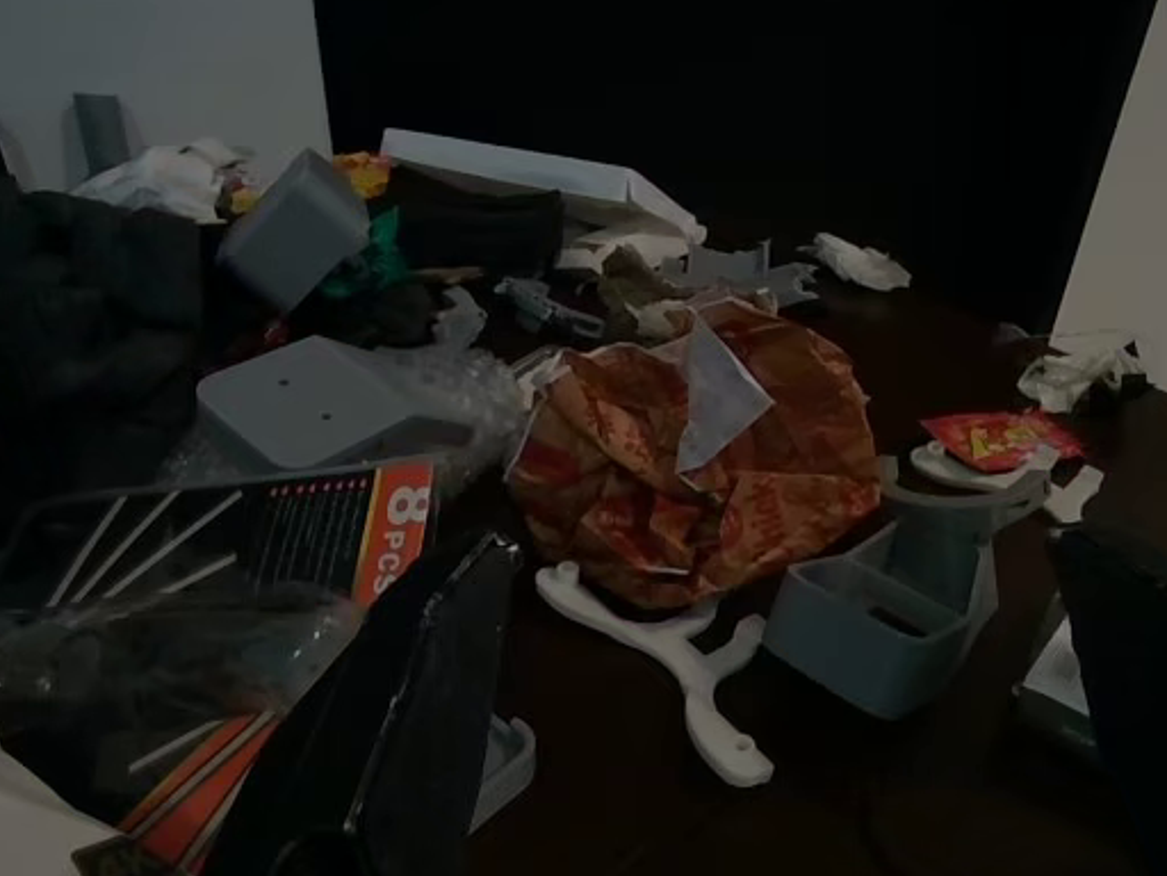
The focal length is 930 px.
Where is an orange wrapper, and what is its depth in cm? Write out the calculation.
Location: (666, 539)
Opposite edges: (524, 515), (865, 398)
Size in pixels = sqrt((865 - 524)^2 + (515 - 398)^2) = 361 px
Physical size ≈ 13.4 cm
Depth = focal length * physical size / size in pixels = 930 * 13.4 / 361 = 34.5 cm
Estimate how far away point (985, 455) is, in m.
0.423
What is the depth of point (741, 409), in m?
0.305
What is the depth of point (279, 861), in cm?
6.3
